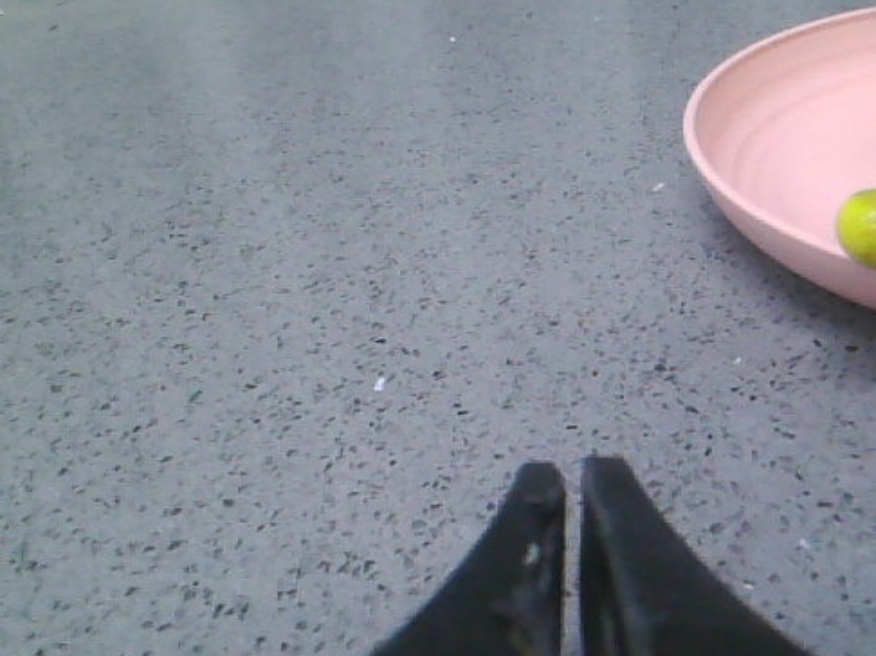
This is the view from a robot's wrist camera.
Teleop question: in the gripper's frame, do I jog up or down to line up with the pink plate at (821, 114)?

up

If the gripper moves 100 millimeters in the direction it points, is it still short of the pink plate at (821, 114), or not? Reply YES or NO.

YES.

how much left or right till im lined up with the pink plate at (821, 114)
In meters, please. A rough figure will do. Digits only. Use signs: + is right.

0.09

